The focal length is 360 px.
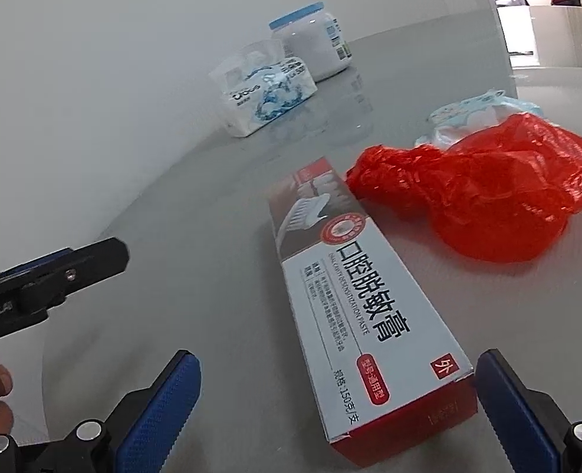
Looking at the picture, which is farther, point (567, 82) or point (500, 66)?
point (500, 66)

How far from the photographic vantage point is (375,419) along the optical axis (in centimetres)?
10.0

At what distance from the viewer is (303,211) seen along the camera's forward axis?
0.217 m

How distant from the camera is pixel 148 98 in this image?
64.2 centimetres

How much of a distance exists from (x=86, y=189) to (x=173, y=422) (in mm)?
612

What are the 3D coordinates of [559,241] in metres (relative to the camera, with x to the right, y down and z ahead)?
(0.139, 0.000, 0.152)

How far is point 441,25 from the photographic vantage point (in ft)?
2.523

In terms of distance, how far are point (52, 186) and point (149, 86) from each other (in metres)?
0.266

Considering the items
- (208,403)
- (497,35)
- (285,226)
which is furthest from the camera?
(497,35)

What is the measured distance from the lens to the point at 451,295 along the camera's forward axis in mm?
164

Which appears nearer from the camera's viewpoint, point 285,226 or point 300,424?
point 300,424

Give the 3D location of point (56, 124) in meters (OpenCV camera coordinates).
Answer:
(-0.419, -0.203, 0.522)

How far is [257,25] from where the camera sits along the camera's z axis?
2.635 ft

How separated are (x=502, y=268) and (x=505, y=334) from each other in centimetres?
4.0

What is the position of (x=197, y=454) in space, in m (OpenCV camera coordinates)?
(-0.052, 0.110, 0.158)

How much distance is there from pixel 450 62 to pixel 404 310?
19.33 inches

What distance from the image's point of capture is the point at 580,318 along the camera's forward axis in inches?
4.56

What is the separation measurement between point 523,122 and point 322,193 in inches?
5.04

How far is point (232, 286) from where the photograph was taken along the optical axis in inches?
10.26

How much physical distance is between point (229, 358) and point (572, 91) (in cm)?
38.8

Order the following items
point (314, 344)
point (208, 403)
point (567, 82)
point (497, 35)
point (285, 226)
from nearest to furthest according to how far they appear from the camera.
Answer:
point (314, 344), point (208, 403), point (285, 226), point (567, 82), point (497, 35)

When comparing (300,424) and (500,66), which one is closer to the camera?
(300,424)

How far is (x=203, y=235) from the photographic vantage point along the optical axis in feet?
1.171
